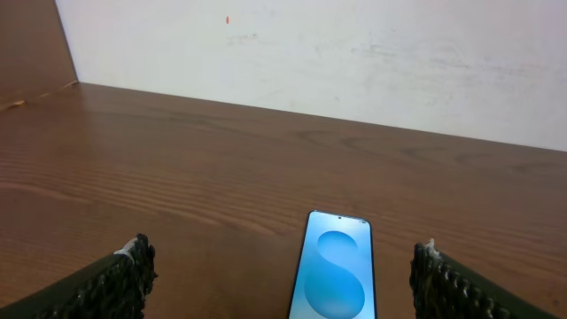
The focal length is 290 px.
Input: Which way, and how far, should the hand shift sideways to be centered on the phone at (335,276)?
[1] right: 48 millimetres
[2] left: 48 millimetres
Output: 1
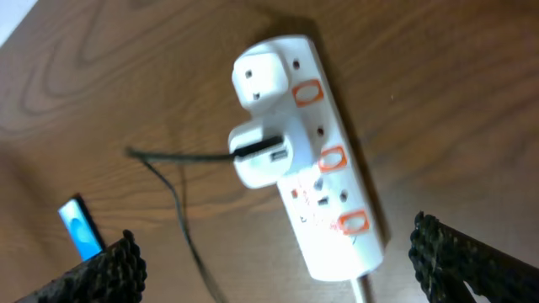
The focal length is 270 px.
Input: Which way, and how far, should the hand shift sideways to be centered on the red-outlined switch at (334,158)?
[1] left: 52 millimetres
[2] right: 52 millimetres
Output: 2
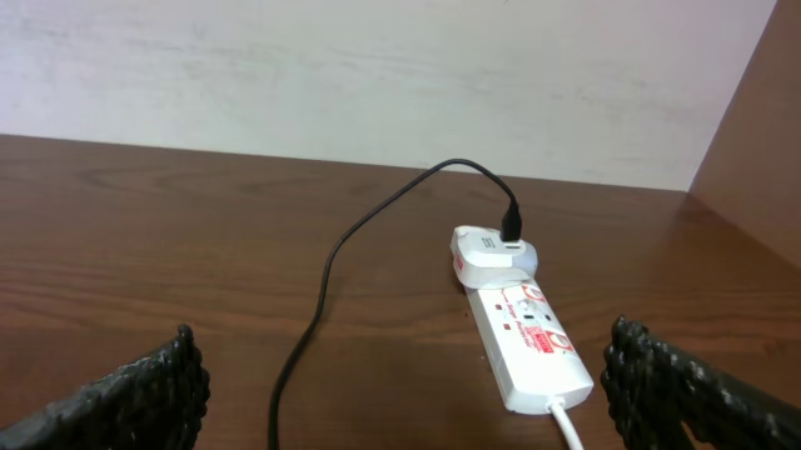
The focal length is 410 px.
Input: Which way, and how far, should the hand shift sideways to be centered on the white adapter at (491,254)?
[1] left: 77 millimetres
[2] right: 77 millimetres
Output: 2
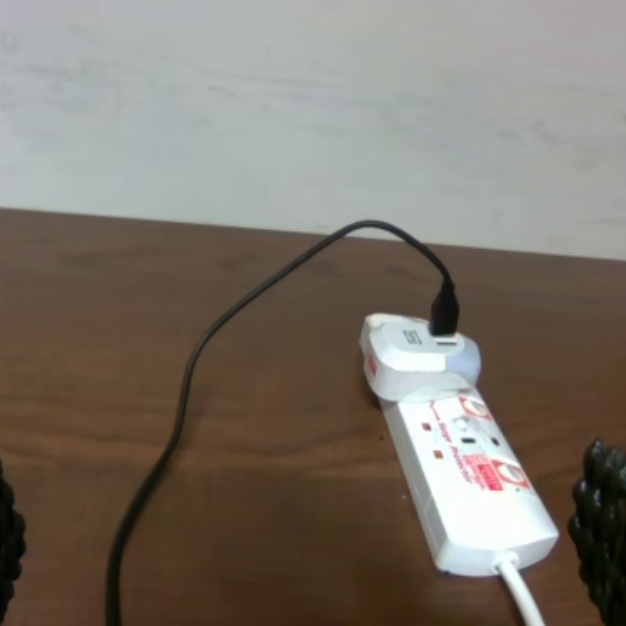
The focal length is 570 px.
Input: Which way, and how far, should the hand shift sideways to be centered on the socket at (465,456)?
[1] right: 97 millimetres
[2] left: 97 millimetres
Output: 1
